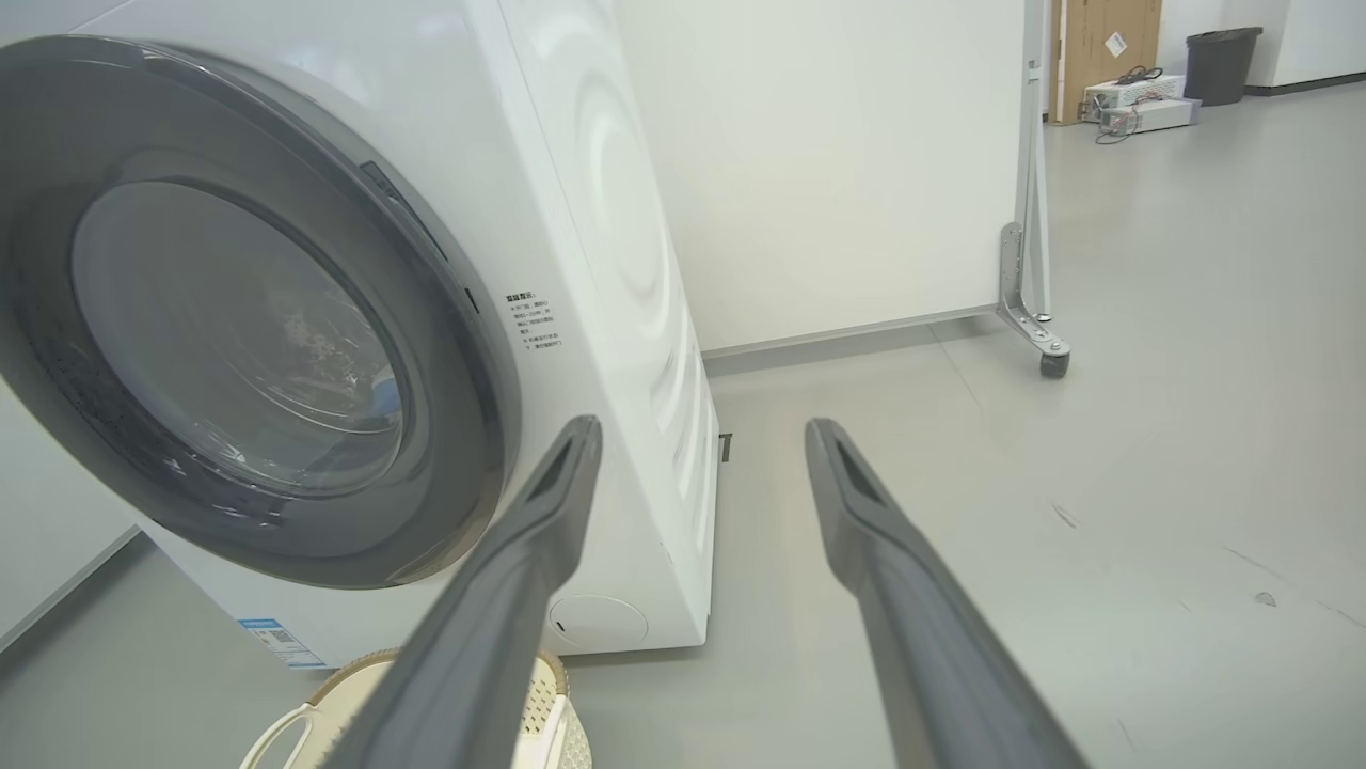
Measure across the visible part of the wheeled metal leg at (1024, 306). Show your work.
Real size ~ 24.9 cm
Edges: (1001, 248), (1052, 377)
Size in pixels = sqrt((1052 - 1001)**2 + (377 - 248)**2) = 139 px
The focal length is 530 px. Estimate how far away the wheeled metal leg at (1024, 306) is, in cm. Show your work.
Depth = focal length * real size / size in pixels = 530 * 24.9 / 139 = 94.9 cm
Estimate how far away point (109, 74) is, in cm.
28.0
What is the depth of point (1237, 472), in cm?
65.1
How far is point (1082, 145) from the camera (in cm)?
214.9
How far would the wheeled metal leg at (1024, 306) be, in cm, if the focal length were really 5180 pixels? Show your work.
Depth = focal length * real size / size in pixels = 5180 * 24.9 / 139 = 927.9 cm
